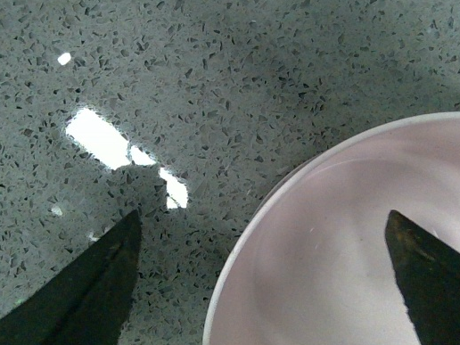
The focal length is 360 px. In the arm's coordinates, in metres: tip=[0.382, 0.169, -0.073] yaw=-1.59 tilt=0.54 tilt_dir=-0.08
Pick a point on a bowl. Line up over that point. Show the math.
Bowl: at (308, 282)
Going straight down, the gripper lands at: (248, 206)
Error right in the picture ≈ 0.022 m
Error up in the picture ≈ -0.027 m
Picture right, in the arm's axes = (cos(yaw), sin(yaw)) = (cos(-1.59), sin(-1.59)) = (-0.019, -1.000)
Picture up, in the arm's axes = (-sin(yaw), cos(yaw)) = (1.000, -0.019)
Move = error right * picture right + error up * picture up = 0.022 * (-0.019, -1.000) + (-0.027) * (1.000, -0.019) = (-0.027, -0.021) m
Target = tip + move = (0.382, 0.169) + (-0.027, -0.021) = (0.355, 0.148) m
Distance to move = sqrt((-0.027)^2 + (-0.021)^2) = 0.034 m
Lined up before the move (within 0.02 m)? 0.034 >= 0.02, so no
